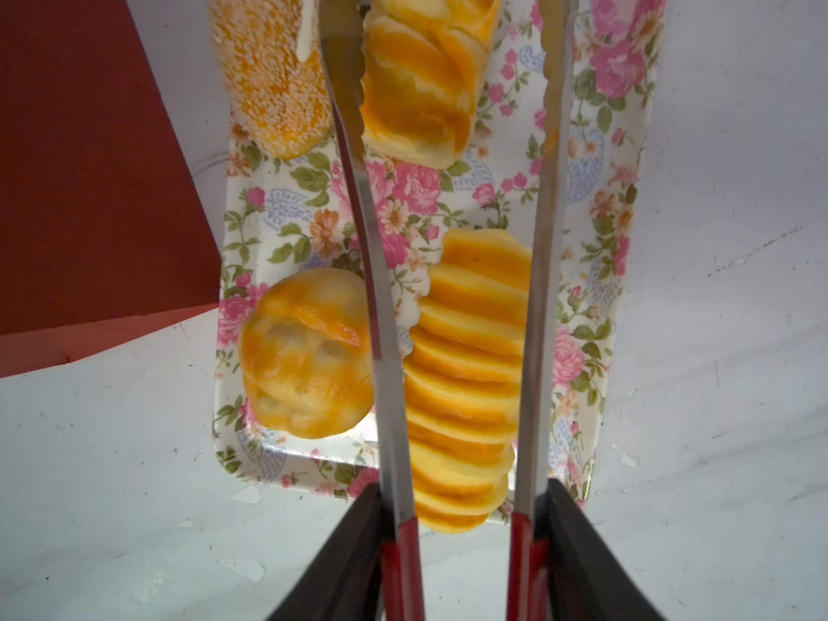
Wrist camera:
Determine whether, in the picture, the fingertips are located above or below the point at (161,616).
Above
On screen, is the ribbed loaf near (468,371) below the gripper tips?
No
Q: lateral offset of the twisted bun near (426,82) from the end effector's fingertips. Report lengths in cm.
Left by 1.6 cm
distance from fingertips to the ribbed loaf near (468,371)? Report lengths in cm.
~7.2 cm
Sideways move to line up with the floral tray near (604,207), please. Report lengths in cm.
Right by 7.9 cm
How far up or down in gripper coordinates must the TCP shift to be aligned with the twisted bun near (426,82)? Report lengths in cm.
Up by 9.7 cm
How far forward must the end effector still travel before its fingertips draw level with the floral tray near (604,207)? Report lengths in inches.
~5.3 in
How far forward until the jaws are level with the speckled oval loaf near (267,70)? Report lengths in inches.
~4.5 in
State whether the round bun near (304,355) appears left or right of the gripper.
Left
